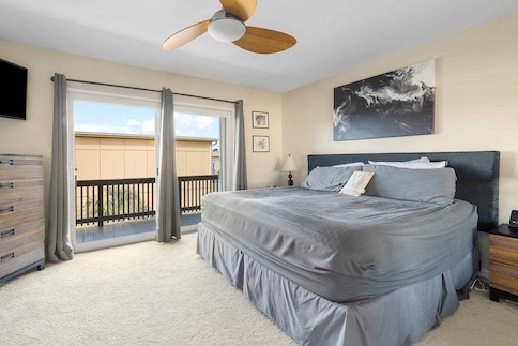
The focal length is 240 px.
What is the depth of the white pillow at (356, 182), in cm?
274.6
